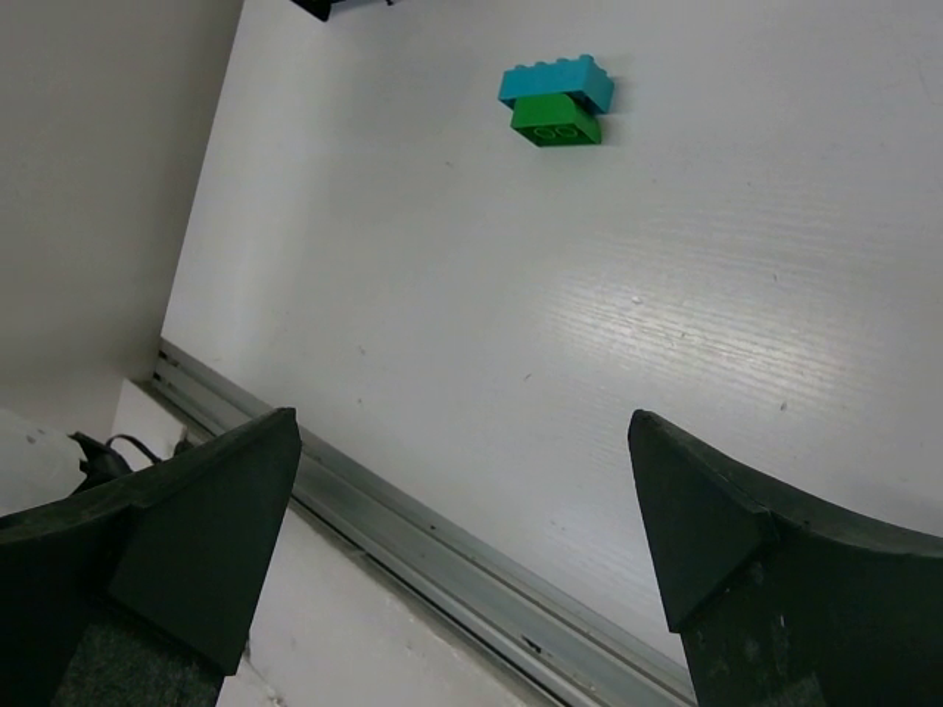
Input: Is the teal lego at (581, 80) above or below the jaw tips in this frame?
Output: above
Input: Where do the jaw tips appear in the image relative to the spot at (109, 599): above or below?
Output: above
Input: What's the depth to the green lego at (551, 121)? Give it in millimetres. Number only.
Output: 335
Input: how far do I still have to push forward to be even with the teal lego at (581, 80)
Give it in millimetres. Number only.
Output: 245
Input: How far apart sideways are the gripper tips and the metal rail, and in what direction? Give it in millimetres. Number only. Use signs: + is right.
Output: +57
